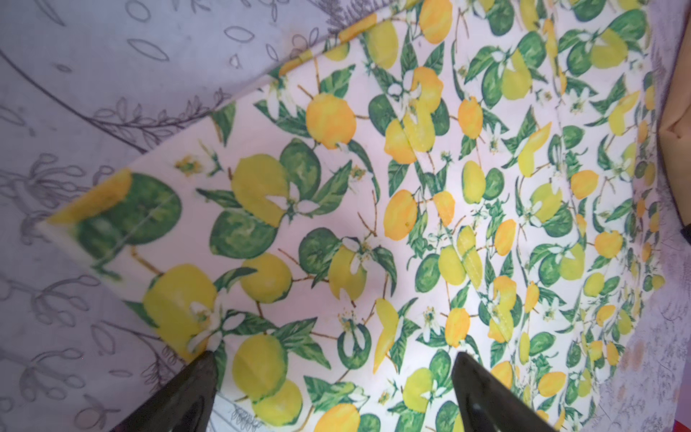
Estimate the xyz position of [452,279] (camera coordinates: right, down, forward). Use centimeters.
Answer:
(7.2, 3.1, 15.0)

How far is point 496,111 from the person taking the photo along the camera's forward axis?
0.153 meters

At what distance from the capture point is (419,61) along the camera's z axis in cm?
12.8

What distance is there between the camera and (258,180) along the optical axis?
0.100 meters

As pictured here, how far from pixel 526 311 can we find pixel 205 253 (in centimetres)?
22.2

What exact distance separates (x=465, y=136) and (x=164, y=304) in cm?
17.0

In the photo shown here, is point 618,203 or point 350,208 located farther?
point 618,203

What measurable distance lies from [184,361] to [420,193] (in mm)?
131

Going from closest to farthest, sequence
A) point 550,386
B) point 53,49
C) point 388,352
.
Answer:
point 53,49 < point 388,352 < point 550,386

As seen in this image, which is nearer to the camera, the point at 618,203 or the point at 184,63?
the point at 184,63

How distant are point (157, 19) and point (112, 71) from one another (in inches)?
0.89

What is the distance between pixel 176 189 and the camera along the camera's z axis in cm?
8.9

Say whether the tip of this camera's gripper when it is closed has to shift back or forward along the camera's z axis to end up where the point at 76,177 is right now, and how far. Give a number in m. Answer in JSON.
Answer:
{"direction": "back", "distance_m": 0.017}

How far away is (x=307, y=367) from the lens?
0.115 m

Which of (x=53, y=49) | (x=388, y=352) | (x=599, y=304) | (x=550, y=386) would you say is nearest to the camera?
(x=53, y=49)

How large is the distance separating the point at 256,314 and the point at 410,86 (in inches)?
5.07

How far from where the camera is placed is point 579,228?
202 mm

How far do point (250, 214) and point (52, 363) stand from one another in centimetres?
7.6

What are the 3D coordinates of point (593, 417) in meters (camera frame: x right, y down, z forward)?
(0.269, 0.186, 0.251)

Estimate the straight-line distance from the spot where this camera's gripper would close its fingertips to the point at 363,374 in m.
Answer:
0.044

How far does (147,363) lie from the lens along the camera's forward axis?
8.9 centimetres

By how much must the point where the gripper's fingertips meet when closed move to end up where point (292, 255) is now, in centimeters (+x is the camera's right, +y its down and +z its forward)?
(-1.9, -3.9, 1.4)

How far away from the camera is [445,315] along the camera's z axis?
5.87 inches

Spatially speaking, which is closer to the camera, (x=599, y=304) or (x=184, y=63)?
(x=184, y=63)

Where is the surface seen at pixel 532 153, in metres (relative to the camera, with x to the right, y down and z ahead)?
(0.139, -0.048, 0.171)

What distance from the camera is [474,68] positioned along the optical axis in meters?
0.143

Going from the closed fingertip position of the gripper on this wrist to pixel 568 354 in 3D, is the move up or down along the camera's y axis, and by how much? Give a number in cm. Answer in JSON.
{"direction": "down", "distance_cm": 5.5}
